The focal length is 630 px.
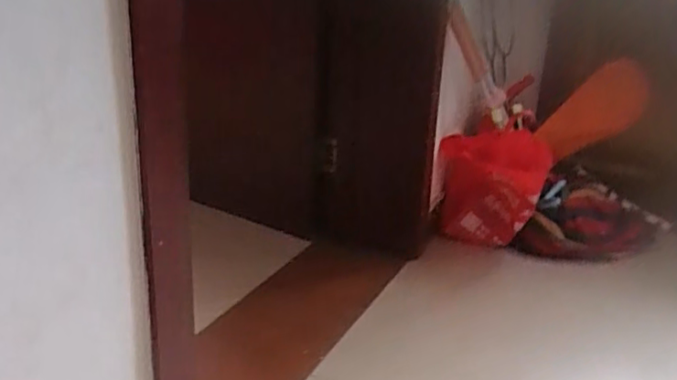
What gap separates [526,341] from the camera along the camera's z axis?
5.143ft

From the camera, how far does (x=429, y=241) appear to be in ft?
5.941

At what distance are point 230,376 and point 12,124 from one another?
71.1 centimetres

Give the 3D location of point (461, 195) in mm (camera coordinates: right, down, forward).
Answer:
(355, 15, 1825)

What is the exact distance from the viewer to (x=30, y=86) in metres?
0.515

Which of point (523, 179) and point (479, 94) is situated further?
point (479, 94)

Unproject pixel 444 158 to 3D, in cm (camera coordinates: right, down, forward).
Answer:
(30.0, -9.0, 179.5)

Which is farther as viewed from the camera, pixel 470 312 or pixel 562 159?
pixel 562 159

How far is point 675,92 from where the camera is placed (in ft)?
6.045

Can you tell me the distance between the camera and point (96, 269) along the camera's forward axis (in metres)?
0.695

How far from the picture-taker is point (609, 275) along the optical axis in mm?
1703

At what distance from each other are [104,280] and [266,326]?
2.033 feet

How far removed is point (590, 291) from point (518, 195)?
1.052ft

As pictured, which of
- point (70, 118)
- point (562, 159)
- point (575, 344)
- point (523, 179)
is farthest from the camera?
point (562, 159)

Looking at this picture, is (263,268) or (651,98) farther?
(651,98)

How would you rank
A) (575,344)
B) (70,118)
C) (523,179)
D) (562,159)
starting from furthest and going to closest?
(562,159) > (523,179) > (575,344) > (70,118)

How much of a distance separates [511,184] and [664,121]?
1.716ft

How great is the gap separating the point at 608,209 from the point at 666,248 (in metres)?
0.207

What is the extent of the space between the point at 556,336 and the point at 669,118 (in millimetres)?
793

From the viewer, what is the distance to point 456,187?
1.819m

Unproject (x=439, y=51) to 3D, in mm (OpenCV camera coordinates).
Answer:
(234, -321, 1462)

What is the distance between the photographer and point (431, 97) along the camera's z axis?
158.9 cm

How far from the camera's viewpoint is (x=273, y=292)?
1.449 m
